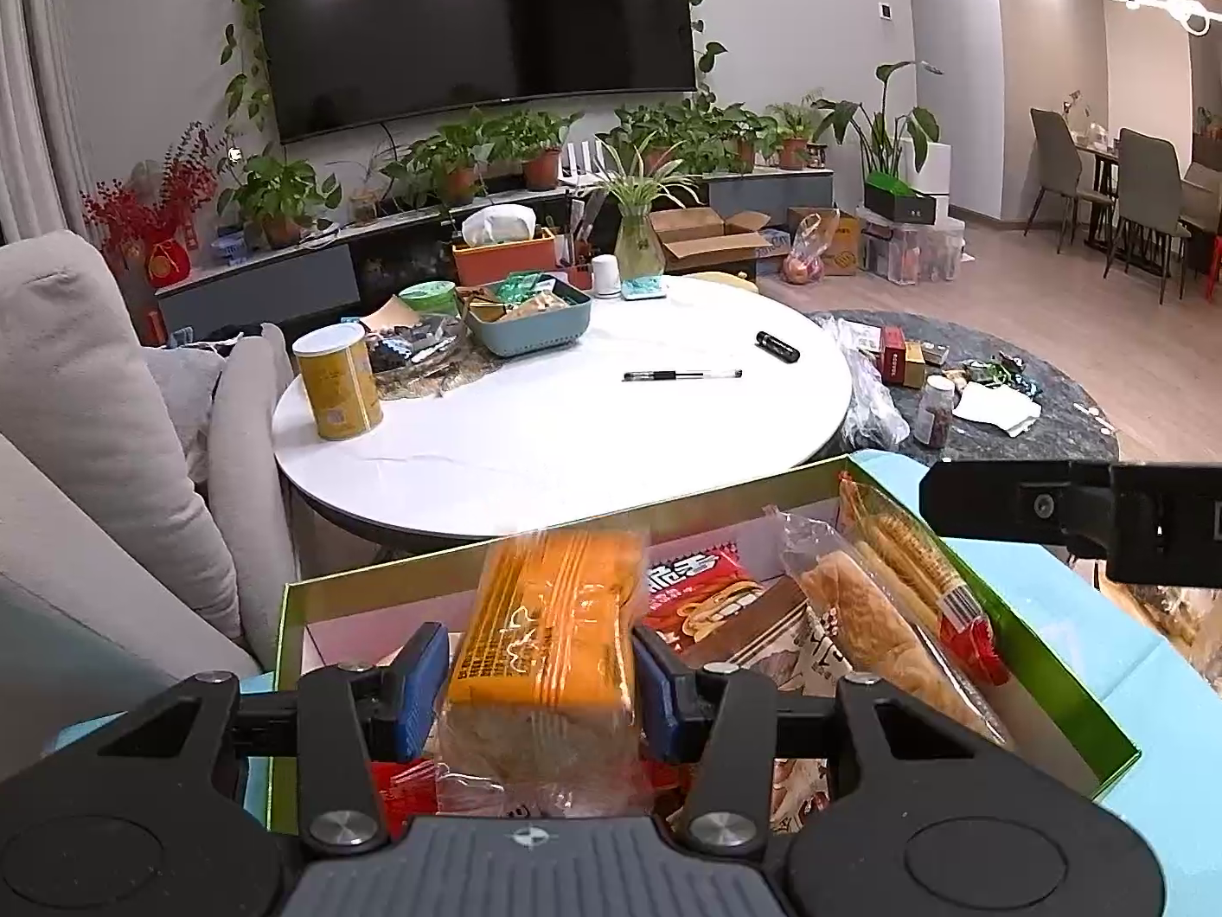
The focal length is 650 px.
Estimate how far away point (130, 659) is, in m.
0.31
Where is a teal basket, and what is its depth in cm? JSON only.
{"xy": [527, 323], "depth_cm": 82.9}
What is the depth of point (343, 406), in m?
0.71
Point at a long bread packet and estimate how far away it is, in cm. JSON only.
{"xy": [888, 612], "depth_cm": 20.4}
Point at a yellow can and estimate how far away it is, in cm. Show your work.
Location: (336, 385)
Edge pixels: (325, 327), (353, 438)
Apparent size = sqrt((353 - 325)^2 + (438 - 327)^2) = 114 px
Real size: about 13.2 cm
Distance = focal length * real size / apparent size = 650 * 13.2 / 114 = 75.3 cm
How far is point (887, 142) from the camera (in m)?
2.24
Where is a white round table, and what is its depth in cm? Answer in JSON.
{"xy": [576, 464], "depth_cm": 61.8}
